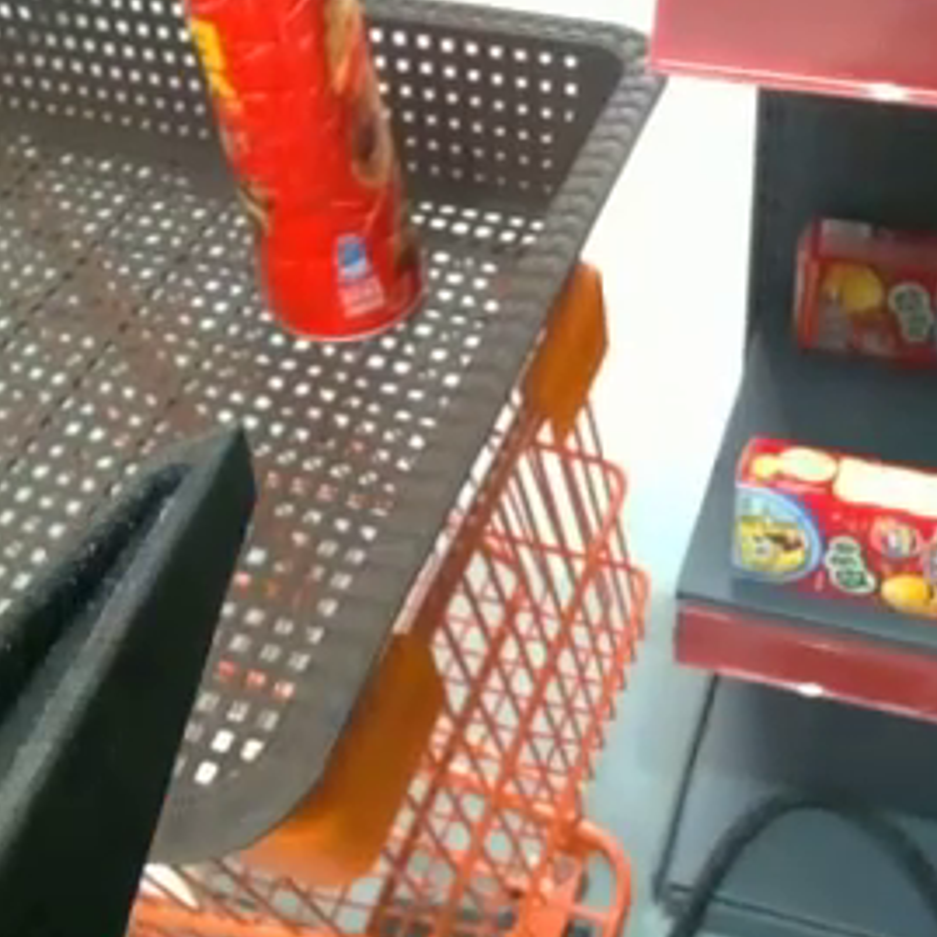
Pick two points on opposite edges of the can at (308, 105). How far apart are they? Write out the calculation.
True size ≈ 5.2 cm
Edge pixels: (221, 131), (378, 86)
Size in the image = sqrt((378 - 221)^2 + (131 - 86)^2) = 163 px
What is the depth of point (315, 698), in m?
0.281
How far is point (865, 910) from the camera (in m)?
0.937
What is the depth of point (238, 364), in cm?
44.6
